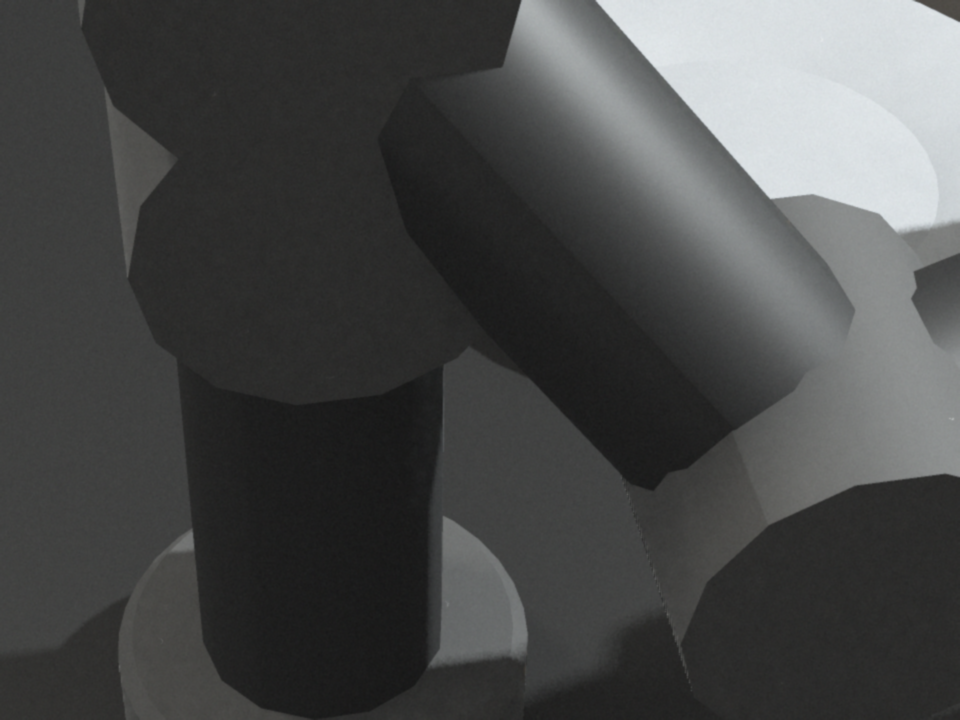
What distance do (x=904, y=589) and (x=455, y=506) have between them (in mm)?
239

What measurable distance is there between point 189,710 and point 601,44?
22.4 centimetres

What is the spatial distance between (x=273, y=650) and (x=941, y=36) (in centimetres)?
41.1

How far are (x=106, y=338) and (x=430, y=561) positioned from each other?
0.210 metres

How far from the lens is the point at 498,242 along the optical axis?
1.520ft

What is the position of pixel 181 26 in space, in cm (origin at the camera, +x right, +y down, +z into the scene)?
(-5.5, -6.2, 43.0)

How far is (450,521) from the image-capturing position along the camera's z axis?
648mm

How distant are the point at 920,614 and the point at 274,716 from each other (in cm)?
18.4

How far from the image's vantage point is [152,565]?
63.5 cm

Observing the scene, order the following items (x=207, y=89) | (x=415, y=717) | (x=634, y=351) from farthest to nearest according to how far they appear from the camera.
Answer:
(x=415, y=717) → (x=634, y=351) → (x=207, y=89)

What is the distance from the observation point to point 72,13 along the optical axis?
0.888m

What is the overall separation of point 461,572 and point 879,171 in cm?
26.7

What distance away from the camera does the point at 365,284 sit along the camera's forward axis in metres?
0.480

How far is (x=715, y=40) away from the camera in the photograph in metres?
0.870

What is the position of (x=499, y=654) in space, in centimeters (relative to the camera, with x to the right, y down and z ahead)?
(0.5, 7.8, 61.1)

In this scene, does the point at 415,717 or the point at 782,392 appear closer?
the point at 782,392

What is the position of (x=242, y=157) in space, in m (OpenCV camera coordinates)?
(-0.046, -0.039, 0.452)

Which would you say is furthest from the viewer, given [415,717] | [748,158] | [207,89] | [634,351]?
[748,158]

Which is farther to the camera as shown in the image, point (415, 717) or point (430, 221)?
point (415, 717)

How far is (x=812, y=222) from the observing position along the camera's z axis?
20.28 inches

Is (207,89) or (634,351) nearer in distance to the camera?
(207,89)

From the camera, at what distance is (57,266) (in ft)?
2.550

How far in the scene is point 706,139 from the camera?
48.0 cm
